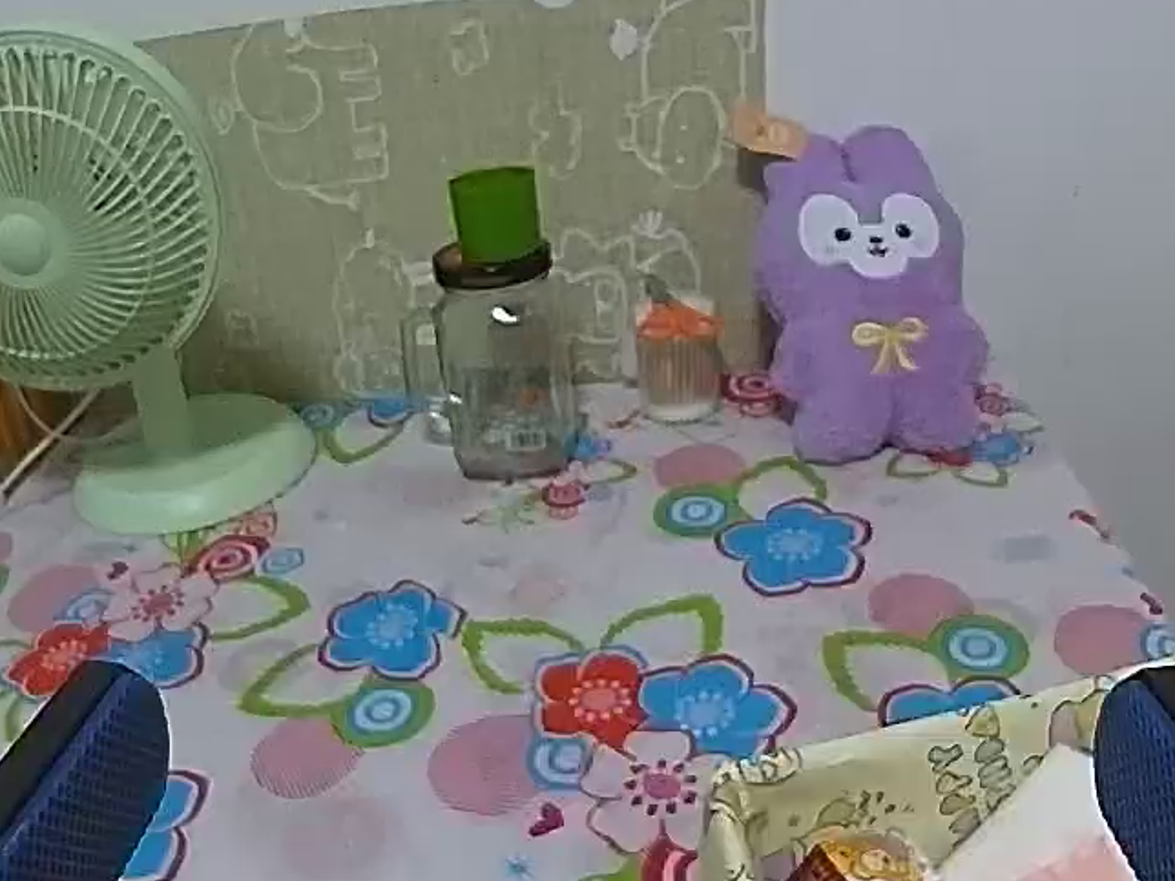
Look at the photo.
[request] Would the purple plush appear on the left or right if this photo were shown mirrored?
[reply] Left
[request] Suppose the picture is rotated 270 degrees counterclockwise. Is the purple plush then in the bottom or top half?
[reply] Bottom
